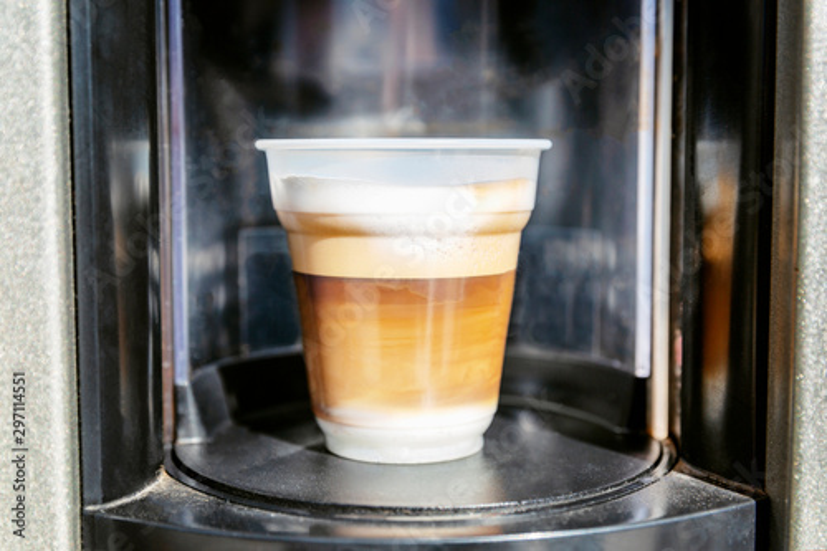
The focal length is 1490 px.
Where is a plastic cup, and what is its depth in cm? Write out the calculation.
Location: (402, 282)
Edges: (402, 139), (406, 460)
Span in the image = √((406 - 402)² + (460 - 139)²) = 321 px
Physical span ≈ 7.9 cm
Depth = focal length × physical span / span in the image = 1490 × 7.9 / 321 = 36.7 cm
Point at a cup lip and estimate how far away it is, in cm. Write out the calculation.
Location: (404, 144)
Edges: (255, 144), (549, 144)
Span in the image = 549 - 255 = 294 px
Physical span ≈ 6.9 cm
Depth = focal length × physical span / span in the image = 1490 × 6.9 / 294 = 35.0 cm
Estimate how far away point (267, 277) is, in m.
0.440
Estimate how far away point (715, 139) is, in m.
0.358
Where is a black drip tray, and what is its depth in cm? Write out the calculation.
Location: (384, 492)
Edges: (176, 447), (662, 472)
Span in the image = √((662 - 176)² + (472 - 447)²) = 487 px
Physical span ≈ 12.1 cm
Depth = focal length × physical span / span in the image = 1490 × 12.1 / 487 = 37.0 cm
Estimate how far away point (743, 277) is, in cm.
35.0
